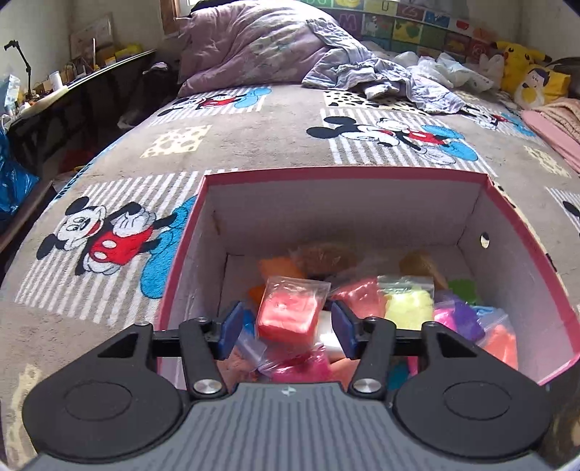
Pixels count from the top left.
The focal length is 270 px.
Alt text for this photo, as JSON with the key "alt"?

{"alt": "A black gripper over an open box of colorful bagged items on a bed with a cartoon mouse sheet"}

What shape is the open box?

The box is rectangular with low, straight sides.

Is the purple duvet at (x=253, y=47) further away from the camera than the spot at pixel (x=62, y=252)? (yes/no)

Yes

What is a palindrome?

A palindrome is a word or phrase that reads the same forwards and backwards, such as "level".

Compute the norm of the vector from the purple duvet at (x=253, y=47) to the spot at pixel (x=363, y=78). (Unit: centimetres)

Roughly 40.9 cm

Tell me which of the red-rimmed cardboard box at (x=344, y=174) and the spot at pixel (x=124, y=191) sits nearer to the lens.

The red-rimmed cardboard box at (x=344, y=174)

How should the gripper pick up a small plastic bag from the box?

Pinch gently, lift straight up

